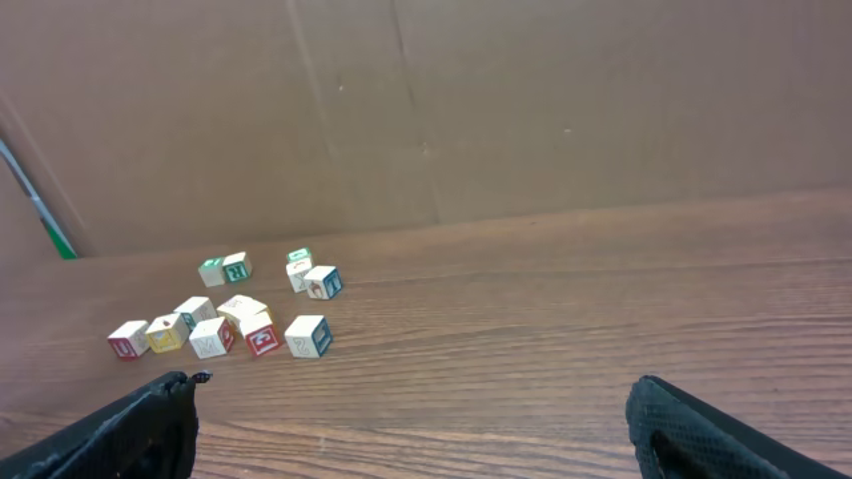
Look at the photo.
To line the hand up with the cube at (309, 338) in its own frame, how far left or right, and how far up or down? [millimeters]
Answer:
109 millimeters to the left, 186 millimeters down
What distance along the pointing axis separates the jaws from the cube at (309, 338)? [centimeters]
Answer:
26.1 centimeters
